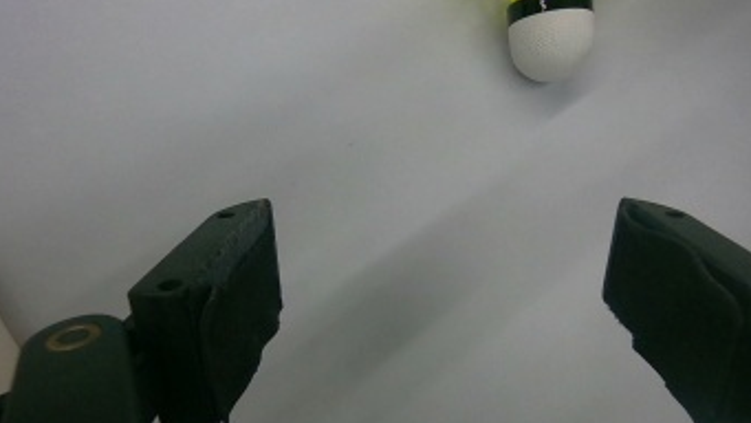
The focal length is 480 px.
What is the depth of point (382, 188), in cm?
15.2
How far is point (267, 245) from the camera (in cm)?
9.6
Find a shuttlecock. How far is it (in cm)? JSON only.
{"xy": [551, 12], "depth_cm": 14.1}
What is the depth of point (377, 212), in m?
0.15
